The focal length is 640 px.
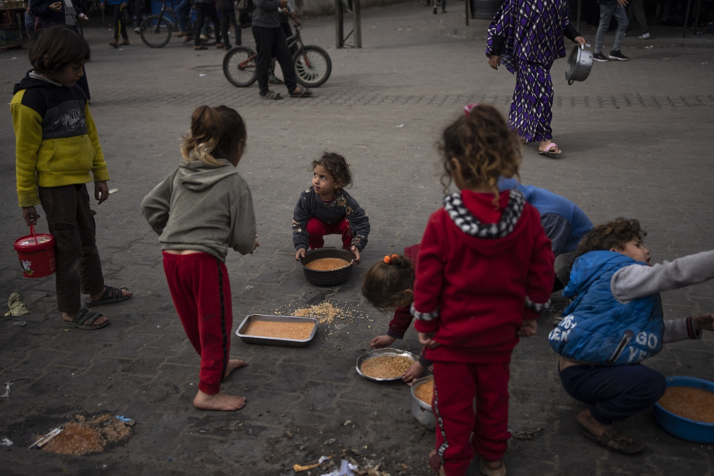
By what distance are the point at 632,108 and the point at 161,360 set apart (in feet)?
26.7

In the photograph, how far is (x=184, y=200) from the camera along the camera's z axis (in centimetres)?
301

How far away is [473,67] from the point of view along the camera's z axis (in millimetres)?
12891

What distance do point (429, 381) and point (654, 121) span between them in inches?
272

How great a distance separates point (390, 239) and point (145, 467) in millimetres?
2978

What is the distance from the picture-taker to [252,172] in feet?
23.8

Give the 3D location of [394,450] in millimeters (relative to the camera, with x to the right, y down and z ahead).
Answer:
(176, 994, 2986)

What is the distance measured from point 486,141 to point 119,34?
16.5 metres

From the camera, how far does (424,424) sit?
312 cm

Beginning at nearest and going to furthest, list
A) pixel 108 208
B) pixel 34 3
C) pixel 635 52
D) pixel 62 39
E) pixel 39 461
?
1. pixel 39 461
2. pixel 62 39
3. pixel 108 208
4. pixel 34 3
5. pixel 635 52

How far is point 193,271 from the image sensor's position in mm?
3006

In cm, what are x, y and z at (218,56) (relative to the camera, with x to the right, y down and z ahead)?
(-328, -429, 1508)

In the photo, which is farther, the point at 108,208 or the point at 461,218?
the point at 108,208

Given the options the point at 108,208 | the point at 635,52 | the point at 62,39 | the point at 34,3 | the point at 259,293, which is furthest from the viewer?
the point at 635,52

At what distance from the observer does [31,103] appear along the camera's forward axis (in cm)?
357

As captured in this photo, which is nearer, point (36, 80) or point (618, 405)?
point (618, 405)

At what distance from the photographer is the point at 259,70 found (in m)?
10.5

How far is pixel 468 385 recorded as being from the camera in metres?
2.56

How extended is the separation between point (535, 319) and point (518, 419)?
2.63ft

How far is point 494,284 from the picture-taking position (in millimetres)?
2377

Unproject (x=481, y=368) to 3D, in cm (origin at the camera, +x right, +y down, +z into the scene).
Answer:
(50, 52, 255)

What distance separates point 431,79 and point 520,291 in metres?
9.93

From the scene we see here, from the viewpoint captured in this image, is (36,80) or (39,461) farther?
(36,80)
